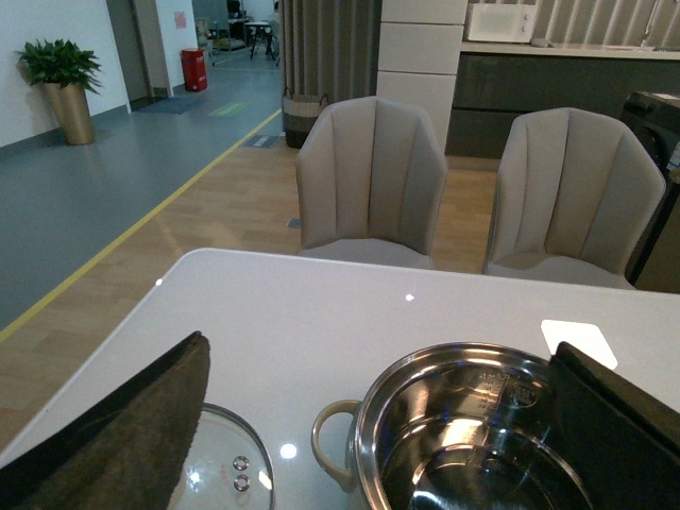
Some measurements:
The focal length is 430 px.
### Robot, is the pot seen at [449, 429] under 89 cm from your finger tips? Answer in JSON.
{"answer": true}

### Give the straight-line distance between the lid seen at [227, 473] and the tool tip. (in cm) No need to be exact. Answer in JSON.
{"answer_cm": 43}

